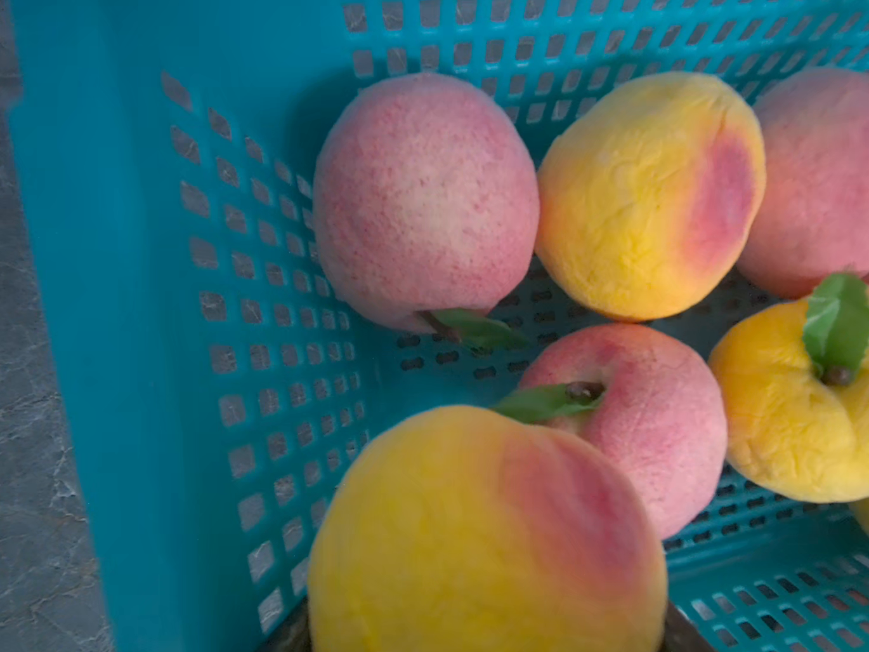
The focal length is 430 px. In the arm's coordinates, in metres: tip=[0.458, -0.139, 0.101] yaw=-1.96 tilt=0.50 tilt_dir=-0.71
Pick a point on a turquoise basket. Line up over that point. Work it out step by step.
Turquoise basket: at (231, 386)
Going straight down, the gripper lands at: (479, 612)
Error right in the picture ~ -0.053 m
Error up in the picture ~ 0.047 m
Picture right, in the arm's axes = (cos(yaw), sin(yaw)) = (cos(-1.96), sin(-1.96)) = (-0.379, -0.925)
Picture up, in the arm's axes = (-sin(yaw), cos(yaw)) = (0.925, -0.379)
Move = error right * picture right + error up * picture up = -0.053 * (-0.379, -0.925) + 0.047 * (0.925, -0.379) = (0.064, 0.031) m
New position = tip + move = (0.458, -0.139) + (0.064, 0.031) = (0.522, -0.108) m
Distance to move = sqrt(0.064**2 + 0.031**2) = 0.071 m
Lined up before the move (within 0.02 m)? 0.071 >= 0.02, so no
